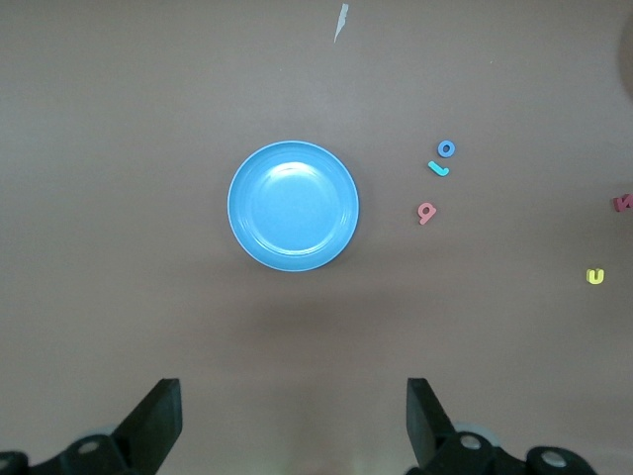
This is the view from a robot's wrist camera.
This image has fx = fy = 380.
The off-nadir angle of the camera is 10°.
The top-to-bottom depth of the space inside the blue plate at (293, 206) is 2 cm.
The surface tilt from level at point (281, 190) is 1°.
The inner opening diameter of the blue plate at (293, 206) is 18 cm.
